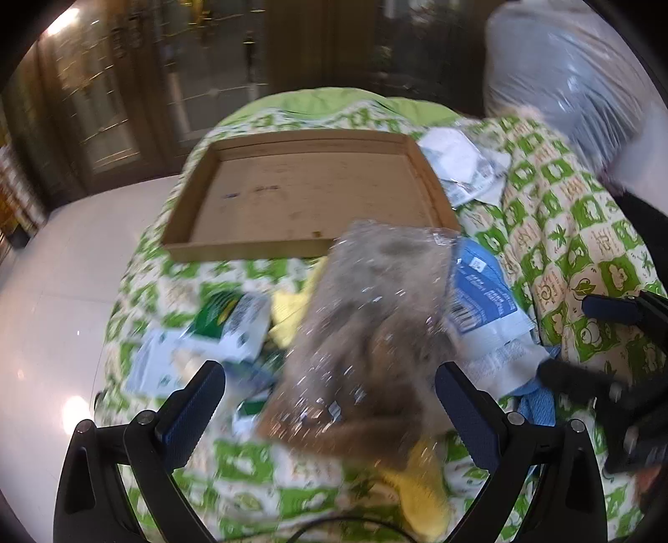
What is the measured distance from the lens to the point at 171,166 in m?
1.10

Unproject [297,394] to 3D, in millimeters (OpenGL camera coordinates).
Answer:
(-18, -59, -132)

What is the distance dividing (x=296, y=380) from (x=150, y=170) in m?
1.56

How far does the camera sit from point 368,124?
0.38 metres

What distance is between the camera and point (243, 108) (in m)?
0.48

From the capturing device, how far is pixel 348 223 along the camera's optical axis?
0.900 ft

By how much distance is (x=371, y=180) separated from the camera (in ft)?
1.03

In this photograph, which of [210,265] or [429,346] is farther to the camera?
[210,265]

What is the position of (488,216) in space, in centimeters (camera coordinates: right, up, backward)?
(20.7, 9.3, -28.0)

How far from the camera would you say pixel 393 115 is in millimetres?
411

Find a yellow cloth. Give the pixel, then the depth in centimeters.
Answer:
(418,489), 12.5 centimeters

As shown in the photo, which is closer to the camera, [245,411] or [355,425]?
[355,425]

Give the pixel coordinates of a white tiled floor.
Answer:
[50, 293]

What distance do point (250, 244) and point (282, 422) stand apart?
0.16m

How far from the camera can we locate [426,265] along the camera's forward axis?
0.18 meters

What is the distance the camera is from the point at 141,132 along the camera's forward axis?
883 mm

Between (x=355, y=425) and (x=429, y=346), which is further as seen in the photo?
(x=429, y=346)

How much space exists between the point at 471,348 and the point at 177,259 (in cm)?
27.9

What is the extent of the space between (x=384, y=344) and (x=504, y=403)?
0.16 meters
